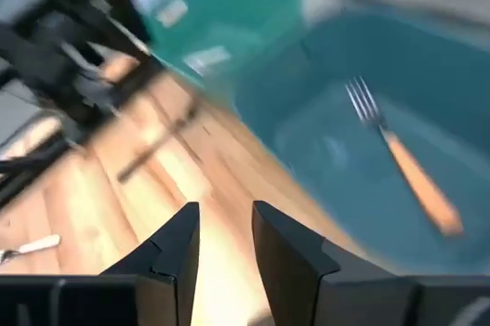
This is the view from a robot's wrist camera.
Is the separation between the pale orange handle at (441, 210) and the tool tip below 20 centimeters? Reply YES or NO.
NO
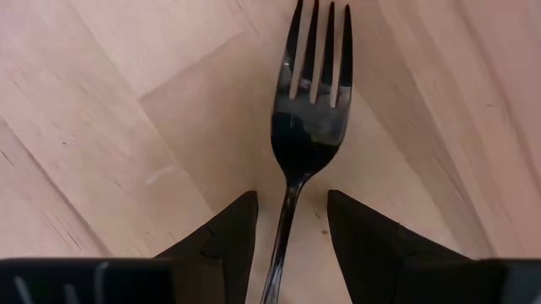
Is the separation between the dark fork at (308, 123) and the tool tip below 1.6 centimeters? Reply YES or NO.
NO
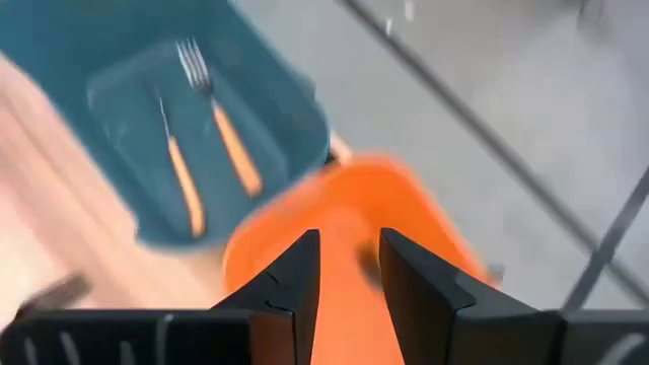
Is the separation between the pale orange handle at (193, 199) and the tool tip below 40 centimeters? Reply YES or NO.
YES
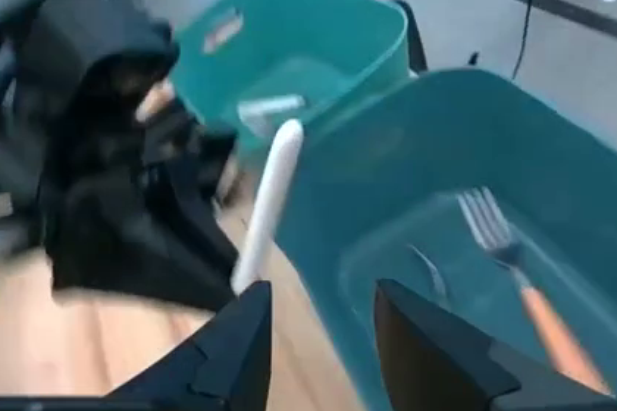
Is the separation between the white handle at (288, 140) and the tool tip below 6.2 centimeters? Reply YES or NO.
NO
